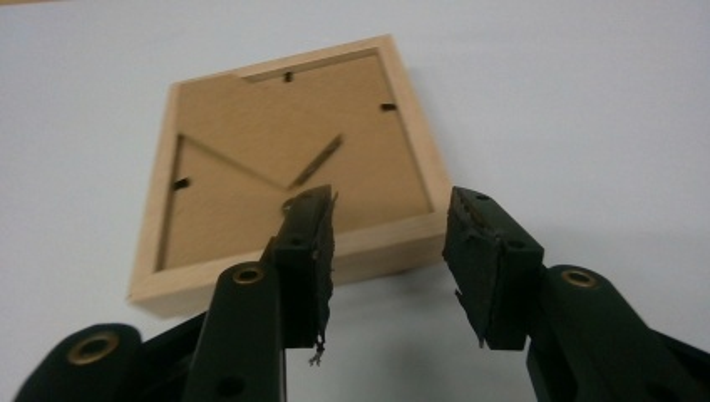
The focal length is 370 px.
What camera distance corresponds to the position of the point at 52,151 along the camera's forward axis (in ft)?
0.731

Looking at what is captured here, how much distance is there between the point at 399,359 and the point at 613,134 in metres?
0.145

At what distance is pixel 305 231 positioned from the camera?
0.080 meters

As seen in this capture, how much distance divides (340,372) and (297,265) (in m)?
0.075

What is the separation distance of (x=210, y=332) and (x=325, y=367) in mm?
88

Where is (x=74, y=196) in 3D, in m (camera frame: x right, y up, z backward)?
(-0.154, 0.002, -0.199)

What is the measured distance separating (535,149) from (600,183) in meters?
0.031

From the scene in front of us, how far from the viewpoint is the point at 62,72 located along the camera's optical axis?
10.75 inches

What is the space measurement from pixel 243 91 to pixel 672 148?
0.201 metres

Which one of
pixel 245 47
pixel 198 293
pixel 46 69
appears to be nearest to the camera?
pixel 198 293

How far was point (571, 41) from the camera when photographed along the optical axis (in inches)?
8.40

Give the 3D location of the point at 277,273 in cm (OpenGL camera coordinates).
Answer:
(-1.5, -1.4, -7.1)

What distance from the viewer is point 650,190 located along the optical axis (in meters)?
0.153

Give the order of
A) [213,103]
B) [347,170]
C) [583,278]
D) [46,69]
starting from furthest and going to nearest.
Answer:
1. [46,69]
2. [213,103]
3. [347,170]
4. [583,278]

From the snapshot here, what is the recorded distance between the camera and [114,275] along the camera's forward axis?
0.548 feet

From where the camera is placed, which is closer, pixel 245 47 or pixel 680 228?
pixel 680 228

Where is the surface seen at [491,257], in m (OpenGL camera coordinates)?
(0.028, -0.012, -0.075)

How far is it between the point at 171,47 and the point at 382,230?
0.238 m

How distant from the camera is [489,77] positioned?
0.205 m

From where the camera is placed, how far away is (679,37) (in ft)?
0.665

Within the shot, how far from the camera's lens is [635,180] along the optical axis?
0.515 ft

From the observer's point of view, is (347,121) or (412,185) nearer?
(412,185)
